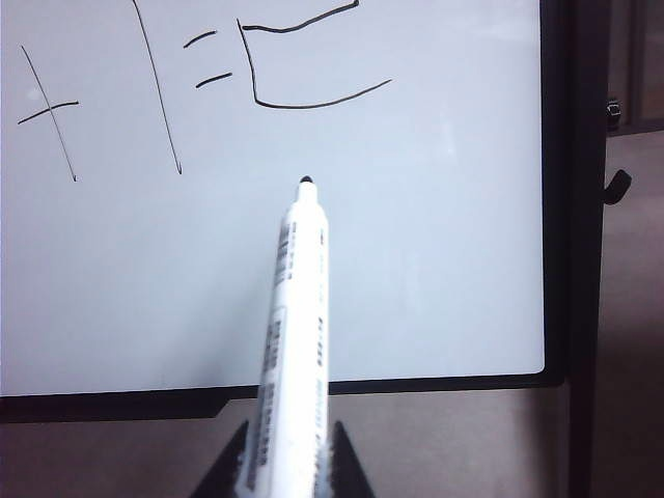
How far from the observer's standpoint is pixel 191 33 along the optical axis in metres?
0.332

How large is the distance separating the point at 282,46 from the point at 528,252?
241 millimetres

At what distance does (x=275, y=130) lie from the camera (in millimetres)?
355

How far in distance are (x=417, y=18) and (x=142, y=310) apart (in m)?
0.350

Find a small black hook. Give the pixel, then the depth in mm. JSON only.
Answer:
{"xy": [617, 187], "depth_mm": 344}

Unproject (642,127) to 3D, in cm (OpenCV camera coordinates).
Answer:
(177.5, -70.2, 275.8)

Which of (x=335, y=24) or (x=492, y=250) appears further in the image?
(x=492, y=250)

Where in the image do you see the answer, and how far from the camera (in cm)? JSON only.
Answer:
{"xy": [302, 62], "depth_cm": 33.0}

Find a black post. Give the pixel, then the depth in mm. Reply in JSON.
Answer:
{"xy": [576, 208], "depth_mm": 334}

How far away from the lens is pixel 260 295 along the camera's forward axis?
0.426 metres

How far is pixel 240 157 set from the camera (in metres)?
0.369

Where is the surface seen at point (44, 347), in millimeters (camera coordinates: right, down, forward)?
(-307, 104, 496)

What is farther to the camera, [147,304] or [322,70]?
[147,304]

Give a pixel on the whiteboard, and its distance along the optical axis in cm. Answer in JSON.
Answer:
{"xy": [436, 260], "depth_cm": 38.8}

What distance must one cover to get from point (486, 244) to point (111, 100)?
31.1cm

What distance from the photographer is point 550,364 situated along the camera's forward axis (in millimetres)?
416

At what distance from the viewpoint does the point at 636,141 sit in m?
2.689

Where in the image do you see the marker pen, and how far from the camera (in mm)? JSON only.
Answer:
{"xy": [296, 343], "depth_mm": 104}

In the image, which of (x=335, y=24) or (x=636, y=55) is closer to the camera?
(x=335, y=24)

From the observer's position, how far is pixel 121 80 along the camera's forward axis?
35.4 centimetres

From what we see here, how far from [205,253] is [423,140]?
8.23 inches

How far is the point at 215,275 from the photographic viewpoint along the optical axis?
0.424 m
